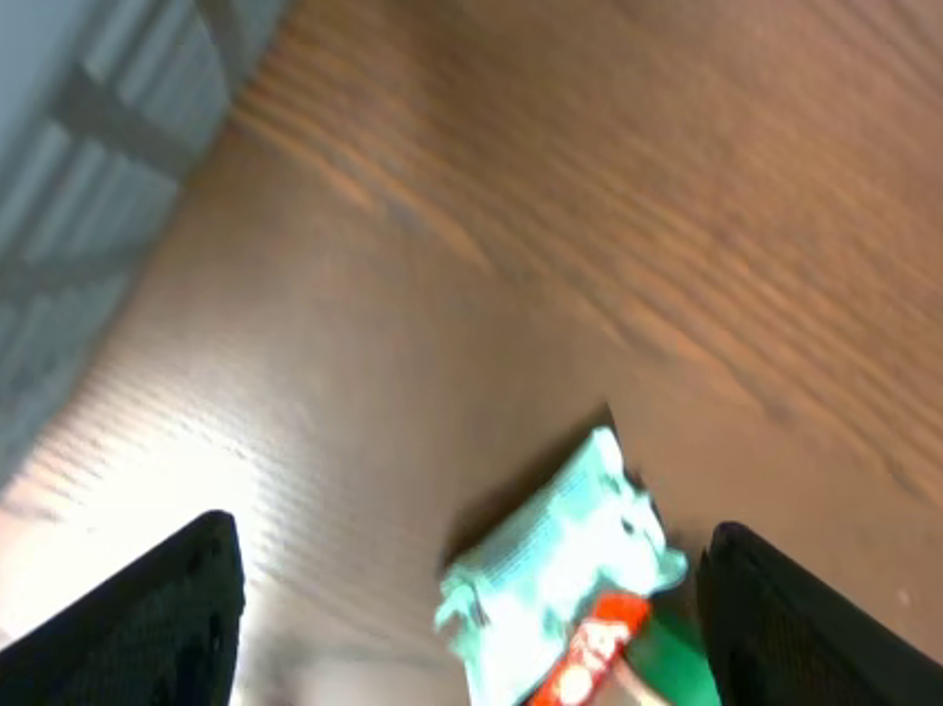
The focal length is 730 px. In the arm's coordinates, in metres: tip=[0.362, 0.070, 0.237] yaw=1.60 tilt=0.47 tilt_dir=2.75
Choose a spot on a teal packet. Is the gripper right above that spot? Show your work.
Teal packet: at (575, 548)
Going straight down, the gripper lands at: (356, 360)
Offset right in the image ≈ 0.099 m
Offset up in the image ≈ -0.085 m
Image right, in the arm's axes = (cos(yaw), sin(yaw)) = (cos(1.60), sin(1.60)) = (-0.029, 1.000)
Image up, in the arm's axes = (-sin(yaw), cos(yaw)) = (-1.000, -0.029)
Move = offset right · image right + offset up · image up = 0.099 · (-0.029, 1.000) + (-0.085) · (-1.000, -0.029) = (0.082, 0.101) m
Goal = tip + move = (0.362, 0.070) + (0.082, 0.101) = (0.444, 0.171) m
Distance to move = √(0.082² + 0.101²) = 0.130 m
Lined up (within 0.02 m)? 0.130 ≥ 0.02, so no
